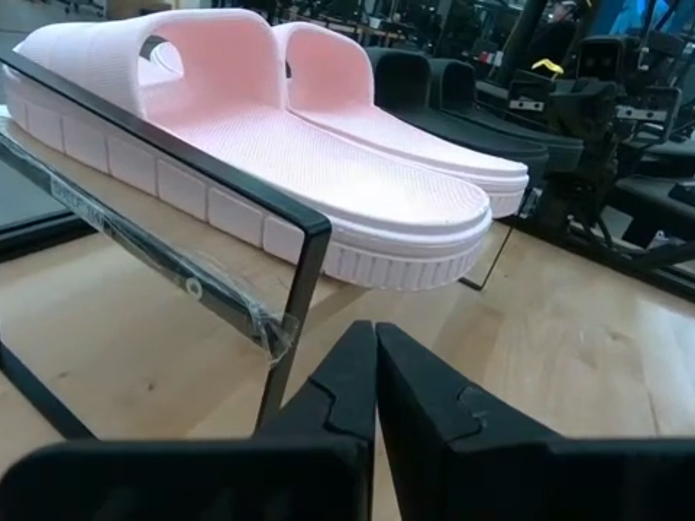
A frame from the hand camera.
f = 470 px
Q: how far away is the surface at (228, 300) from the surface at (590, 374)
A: Around 405 millimeters, point to point.
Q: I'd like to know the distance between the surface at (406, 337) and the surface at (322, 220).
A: The distance is about 45 millimeters.
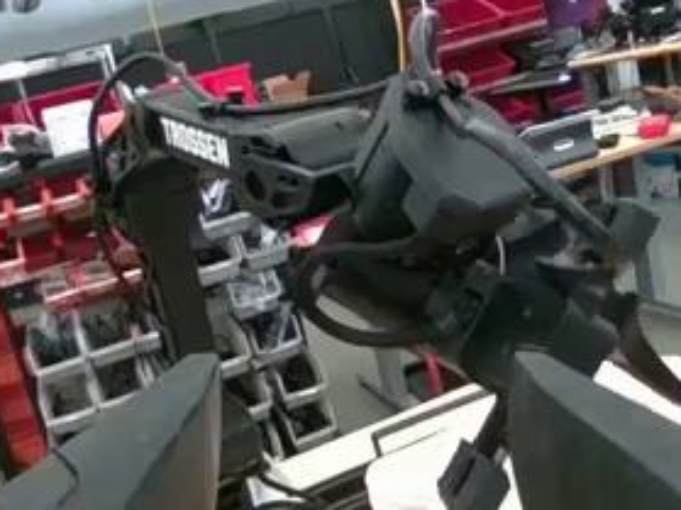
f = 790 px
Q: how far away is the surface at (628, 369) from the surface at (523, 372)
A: Around 332 millimeters, point to point.
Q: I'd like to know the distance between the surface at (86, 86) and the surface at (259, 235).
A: The distance is about 2281 millimeters.
